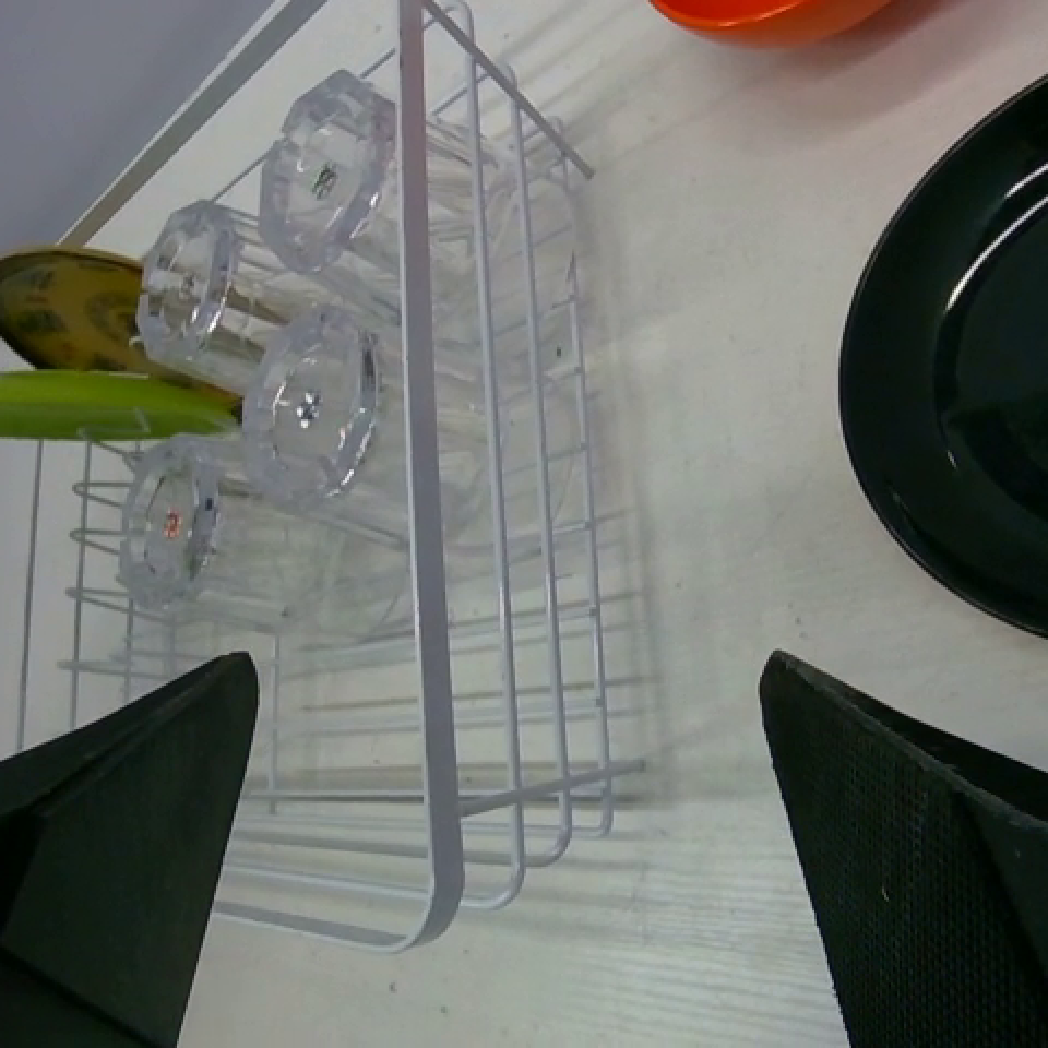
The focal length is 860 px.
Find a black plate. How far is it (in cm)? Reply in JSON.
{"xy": [1014, 383], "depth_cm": 22.6}
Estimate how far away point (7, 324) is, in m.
0.438
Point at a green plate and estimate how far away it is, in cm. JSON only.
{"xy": [29, 405], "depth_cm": 37.5}
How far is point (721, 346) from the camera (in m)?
0.297
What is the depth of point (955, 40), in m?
0.255
